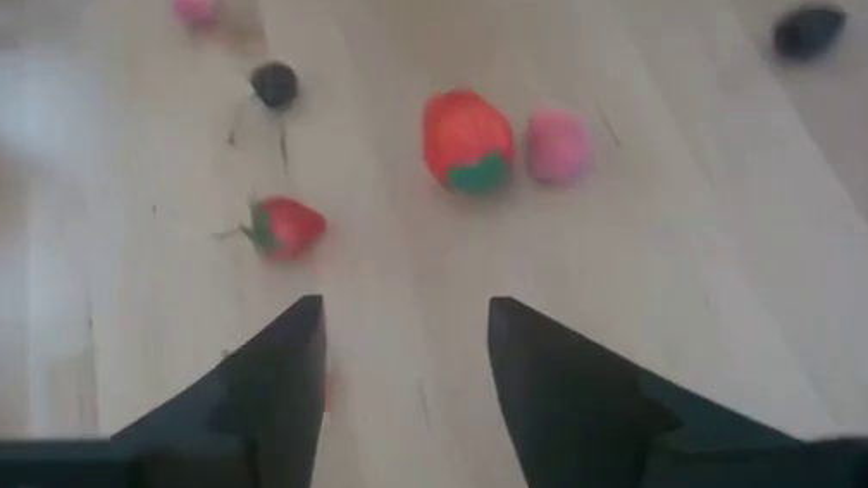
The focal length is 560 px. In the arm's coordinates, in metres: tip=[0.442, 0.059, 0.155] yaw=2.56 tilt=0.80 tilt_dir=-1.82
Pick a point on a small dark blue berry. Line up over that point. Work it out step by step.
Small dark blue berry: pixel (808, 30)
Where the gripper would land: (489, 403)
Offset right in the image ≈ 0.149 m
Offset up in the image ≈ 0.148 m
Image right, in the arm's axes = (cos(yaw), sin(yaw)) = (cos(2.56), sin(2.56)) = (-0.836, 0.549)
Image up, in the arm's axes = (-sin(yaw), cos(yaw)) = (-0.549, -0.836)
Move = offset right * image right + offset up * image up = 0.149 * (-0.836, 0.549) + 0.148 * (-0.549, -0.836) = (-0.206, -0.042) m
Target = tip + move = (0.442, 0.059) + (-0.206, -0.042) = (0.236, 0.017) m
Distance to move = sqrt((-0.206)^2 + (-0.042)^2) = 0.210 m
Lined up already (within 0.02 m)? 0.210 >= 0.02, so no
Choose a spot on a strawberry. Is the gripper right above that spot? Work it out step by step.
Strawberry: pixel (286, 228)
Where the gripper would land: (489, 403)
Offset right in the image ≈ -0.088 m
Offset up in the image ≈ 0.082 m
Image right, in the arm's axes = (cos(yaw), sin(yaw)) = (cos(2.56), sin(2.56)) = (-0.836, 0.549)
Image up, in the arm's axes = (-sin(yaw), cos(yaw)) = (-0.549, -0.836)
Move = offset right * image right + offset up * image up = -0.088 * (-0.836, 0.549) + 0.082 * (-0.549, -0.836) = (0.029, -0.117) m
Target = tip + move = (0.442, 0.059) + (0.029, -0.117) = (0.471, -0.058) m
Distance to move = sqrt(0.029^2 + (-0.117)^2) = 0.121 m
Lined up (within 0.02 m)? 0.121 >= 0.02, so no
